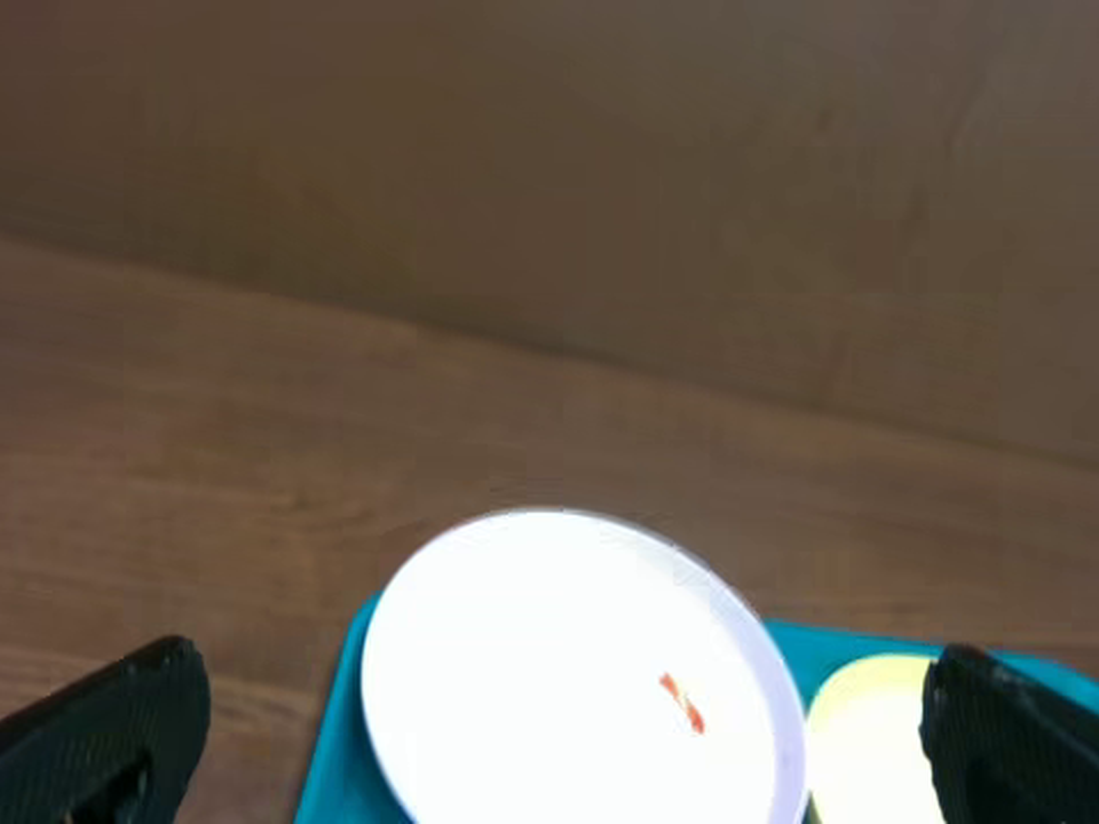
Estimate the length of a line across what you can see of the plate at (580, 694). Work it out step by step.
Actual size ~ 18.4 cm
Opposite edges: (362, 667), (786, 667)
Apparent size = 786 - 362 = 424 px
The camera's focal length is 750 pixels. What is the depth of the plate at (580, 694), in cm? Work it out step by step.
Distance = focal length * actual size / apparent size = 750 * 18.4 / 424 = 32.5 cm
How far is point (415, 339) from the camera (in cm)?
58.9
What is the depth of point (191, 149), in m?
0.566
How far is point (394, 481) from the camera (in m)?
0.431
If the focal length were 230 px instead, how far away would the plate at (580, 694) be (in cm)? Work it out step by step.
Distance = focal length * actual size / apparent size = 230 * 18.4 / 424 = 10.0 cm
